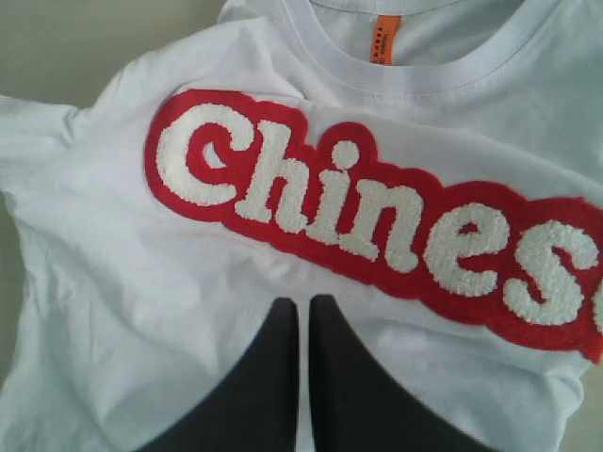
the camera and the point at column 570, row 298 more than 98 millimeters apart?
yes
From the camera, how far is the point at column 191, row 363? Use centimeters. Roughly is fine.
29 centimeters
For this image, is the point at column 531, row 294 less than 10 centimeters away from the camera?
no
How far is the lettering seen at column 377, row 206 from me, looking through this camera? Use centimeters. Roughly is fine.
26 centimeters
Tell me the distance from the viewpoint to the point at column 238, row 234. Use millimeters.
297 millimeters
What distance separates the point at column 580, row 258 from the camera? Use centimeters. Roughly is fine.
20 centimeters
